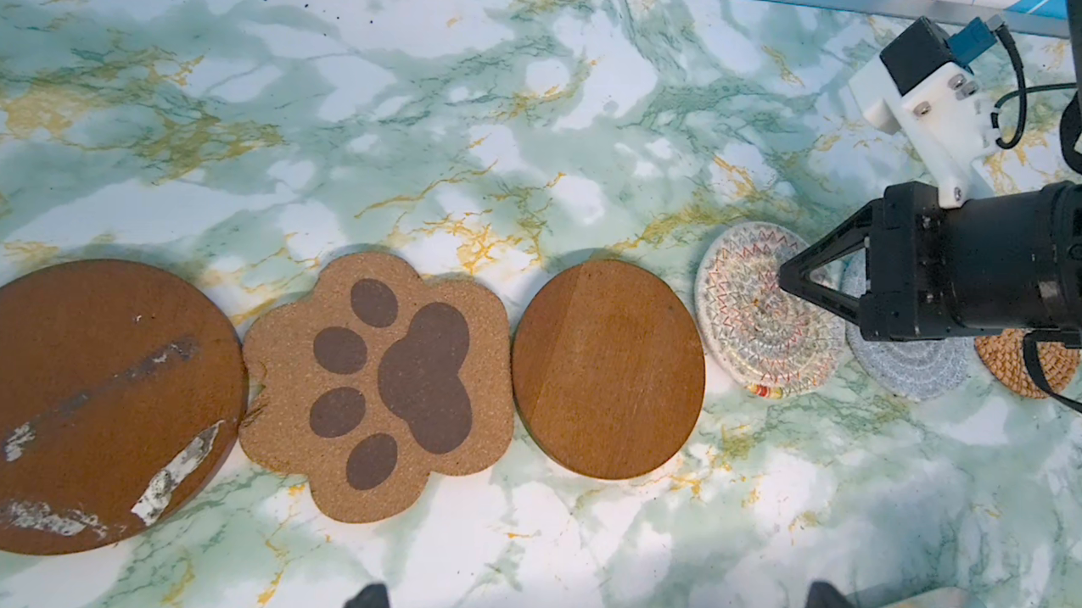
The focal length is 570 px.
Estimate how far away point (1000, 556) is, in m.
0.37
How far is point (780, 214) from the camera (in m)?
0.38
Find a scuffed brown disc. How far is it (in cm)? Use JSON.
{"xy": [81, 387], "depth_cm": 23.4}
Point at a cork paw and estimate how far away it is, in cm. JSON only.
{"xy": [375, 362], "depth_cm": 27.5}
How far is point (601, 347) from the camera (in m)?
0.31
